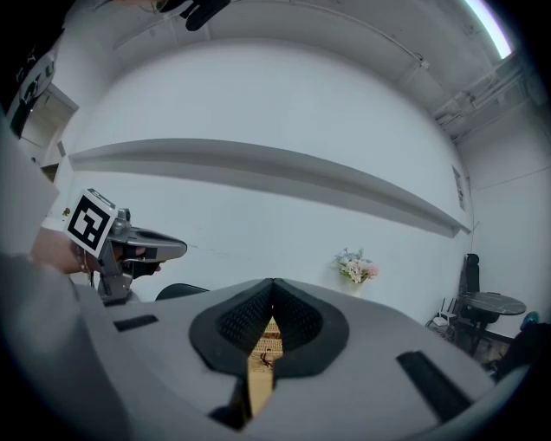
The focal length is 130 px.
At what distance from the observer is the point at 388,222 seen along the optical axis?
712 mm

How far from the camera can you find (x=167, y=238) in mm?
200

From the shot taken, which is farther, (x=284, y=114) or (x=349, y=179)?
(x=349, y=179)

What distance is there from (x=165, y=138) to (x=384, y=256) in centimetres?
143.9

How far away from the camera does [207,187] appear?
0.64 metres

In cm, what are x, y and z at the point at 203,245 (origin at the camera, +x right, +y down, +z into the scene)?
(-36.7, 12.9, 61.0)

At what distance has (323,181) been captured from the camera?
69.2cm

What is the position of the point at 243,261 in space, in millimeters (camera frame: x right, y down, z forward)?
(-156, 201, 620)

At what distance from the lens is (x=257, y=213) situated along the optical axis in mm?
647

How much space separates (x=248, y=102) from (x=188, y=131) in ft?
1.10

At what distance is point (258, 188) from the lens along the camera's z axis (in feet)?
2.16

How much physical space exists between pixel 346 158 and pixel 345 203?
0.26 meters

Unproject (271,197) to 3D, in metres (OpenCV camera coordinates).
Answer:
(-0.020, -0.115, 0.660)

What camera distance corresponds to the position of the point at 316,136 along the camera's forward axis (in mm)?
537

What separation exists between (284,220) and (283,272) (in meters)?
0.26

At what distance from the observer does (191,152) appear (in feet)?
2.06

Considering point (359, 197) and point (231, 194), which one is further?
point (359, 197)

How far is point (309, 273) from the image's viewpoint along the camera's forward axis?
0.64 meters

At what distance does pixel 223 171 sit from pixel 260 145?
10.36 inches

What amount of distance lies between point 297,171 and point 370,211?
0.52 meters
